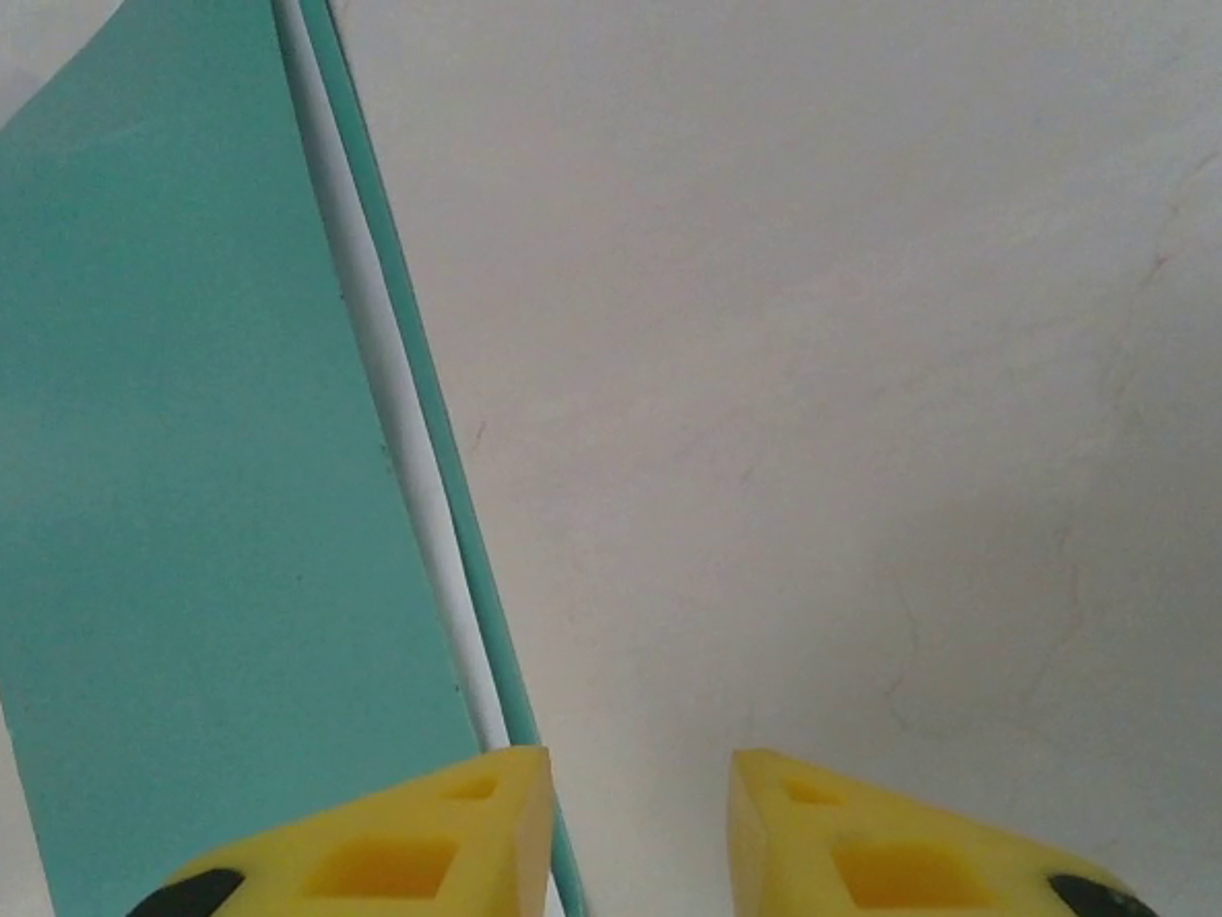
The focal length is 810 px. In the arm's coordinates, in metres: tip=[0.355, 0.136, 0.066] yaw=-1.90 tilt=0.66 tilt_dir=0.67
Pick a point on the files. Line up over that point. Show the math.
Files: pixel (417, 519)
Going straight down, the gripper lands at: (805, 666)
Error right in the picture ≈ -0.092 m
Error up in the picture ≈ 0.017 m
Picture right, in the arm's axes = (cos(yaw), sin(yaw)) = (cos(-1.90), sin(-1.90)) = (-0.323, -0.946)
Picture up, in the arm's axes = (-sin(yaw), cos(yaw)) = (0.946, -0.323)
Move = error right × picture right + error up × picture up = -0.092 × (-0.323, -0.946) + 0.017 × (0.946, -0.323) = (0.046, 0.082) m
Goal = tip + move = (0.355, 0.136) + (0.046, 0.082) = (0.401, 0.218) m
Length of the move = √(0.046² + 0.082²) = 0.094 m
Lined up before moving (within 0.02 m)? 0.094 ≥ 0.02, so no
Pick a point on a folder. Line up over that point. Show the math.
Folder: pixel (180, 476)
Going straight down, the gripper lands at: (805, 666)
Error right in the picture ≈ -0.193 m
Error up in the picture ≈ 0.021 m
Picture right, in the arm's axes = (cos(yaw), sin(yaw)) = (cos(-1.90), sin(-1.90)) = (-0.323, -0.946)
Picture up, in the arm's axes = (-sin(yaw), cos(yaw)) = (0.946, -0.323)
Move = error right × picture right + error up × picture up = -0.193 × (-0.323, -0.946) + 0.021 × (0.946, -0.323) = (0.082, 0.176) m
Goal = tip + move = (0.355, 0.136) + (0.082, 0.176) = (0.437, 0.312) m
Length of the move = √(0.082² + 0.176²) = 0.194 m
Lined up before moving (within 0.02 m)? 0.194 ≥ 0.02, so no
